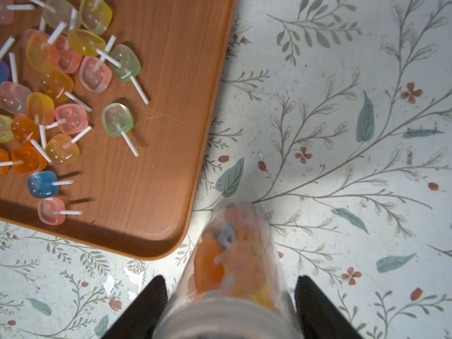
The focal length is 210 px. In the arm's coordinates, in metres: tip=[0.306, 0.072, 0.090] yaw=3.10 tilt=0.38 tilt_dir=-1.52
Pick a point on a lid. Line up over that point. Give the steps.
Lid: pixel (227, 336)
Going straight down, the gripper lands at: (238, 227)
Gap right in the image ≈ -0.001 m
Gap up in the image ≈ 0.013 m, after correcting for the viewing angle (in raw pixels, the point is below the landing spot)
Image right, in the arm's axes = (cos(yaw), sin(yaw)) = (cos(3.10), sin(3.10)) = (-0.999, 0.042)
Image up, in the arm's axes = (-sin(yaw), cos(yaw)) = (-0.042, -0.999)
Move = gap right × image right + gap up × image up = -0.001 × (-0.999, 0.042) + 0.013 × (-0.042, -0.999) = (0.000, -0.013) m
Goal = tip + move = (0.306, 0.072) + (0.000, -0.013) = (0.306, 0.059) m
Distance to move = √(0.000² + (-0.013)²) = 0.013 m
Lined up before the move (within 0.02 m)? 0.013 < 0.02, so yes
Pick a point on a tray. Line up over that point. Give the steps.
Tray: pixel (133, 195)
Going straight down, the gripper lands at: (238, 227)
Gap right in the image ≈ -0.087 m
Gap up in the image ≈ 0.025 m
Image right, in the arm's axes = (cos(yaw), sin(yaw)) = (cos(3.10), sin(3.10)) = (-0.999, 0.042)
Image up, in the arm's axes = (-sin(yaw), cos(yaw)) = (-0.042, -0.999)
Move = gap right × image right + gap up × image up = -0.087 × (-0.999, 0.042) + 0.025 × (-0.042, -0.999) = (0.086, -0.029) m
Goal = tip + move = (0.306, 0.072) + (0.086, -0.029) = (0.392, 0.043) m
Distance to move = √(0.086² + (-0.029)²) = 0.091 m
Lined up before the move (within 0.02 m)? 0.091 ≥ 0.02, so no
